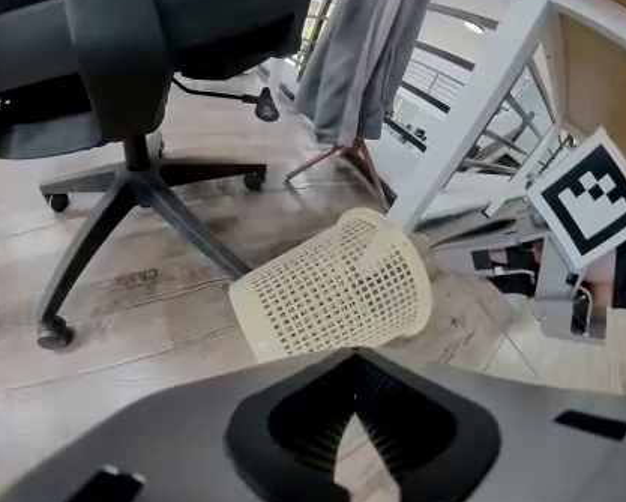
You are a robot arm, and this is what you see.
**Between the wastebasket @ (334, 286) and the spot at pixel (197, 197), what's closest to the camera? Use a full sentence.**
Comparing the wastebasket @ (334, 286) with the spot at pixel (197, 197), the nearer to the camera is the wastebasket @ (334, 286).

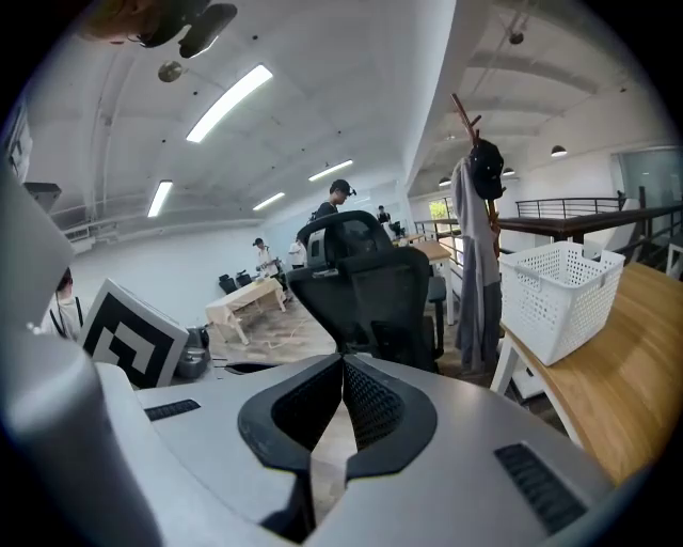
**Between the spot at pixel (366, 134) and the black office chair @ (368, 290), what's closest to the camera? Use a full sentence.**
Comparing the spot at pixel (366, 134) with the black office chair @ (368, 290), the nearer to the camera is the black office chair @ (368, 290).

